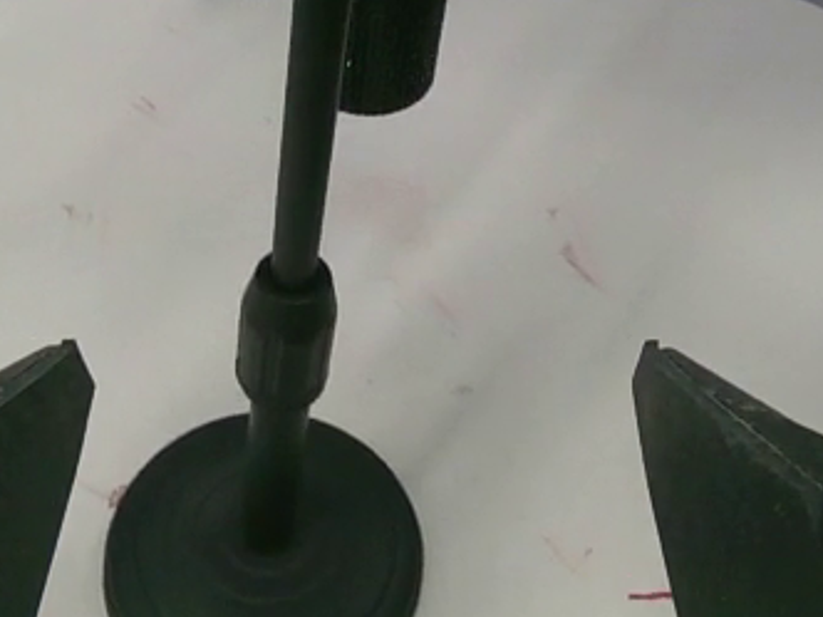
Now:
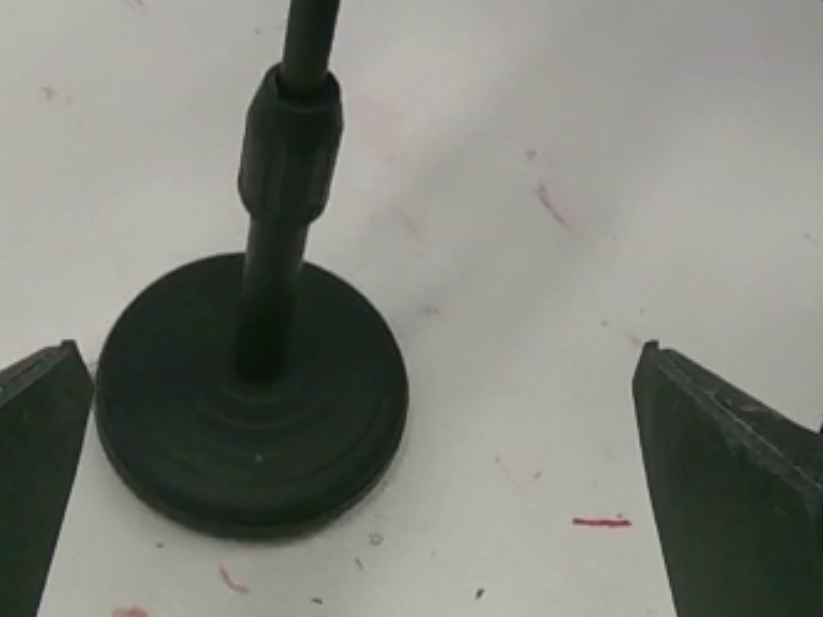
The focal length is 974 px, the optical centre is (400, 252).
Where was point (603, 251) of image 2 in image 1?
[635, 306]
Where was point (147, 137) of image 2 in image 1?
[168, 243]
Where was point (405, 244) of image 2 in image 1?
[433, 322]
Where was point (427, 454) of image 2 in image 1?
[473, 541]
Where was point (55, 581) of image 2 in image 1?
out of view
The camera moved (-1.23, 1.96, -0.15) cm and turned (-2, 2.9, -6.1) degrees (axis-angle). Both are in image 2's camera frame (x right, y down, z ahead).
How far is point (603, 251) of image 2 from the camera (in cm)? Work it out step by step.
Same point in image 1: (635, 306)
Lens distortion: small
With the camera's turn undone = (635, 306) rotated by (2, -2.9, 6.1) degrees = (578, 293)
Shift in y = 293 - 251 = 42 px
Pixels from centre = 293 - 252 = 41 px
Depth = (focal length × move down - pixels from centre × move ahead) / shift = (974 × 1.96 - 41 × (-0.15)) / 42 = (1909.04 - (-6.15)) / 42 = 1915.19 / 42 = 45.6 cm
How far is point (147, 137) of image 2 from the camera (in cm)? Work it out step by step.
Same point in image 1: (168, 243)
Lens distortion: small
With the camera's turn undone = (168, 243) rotated by (2, -2.9, 6.1) degrees = (119, 181)
Shift in y = 181 - 137 = 44 px
Pixels from centre = 181 - 252 = -71 px
Depth = (focal length × move down - pixels from centre × move ahead) / shift = (974 × 1.96 - (-71) × (-0.15)) / 44 = (1909.04 - 10.65) / 44 = 1898.39 / 44 = 43.1 cm
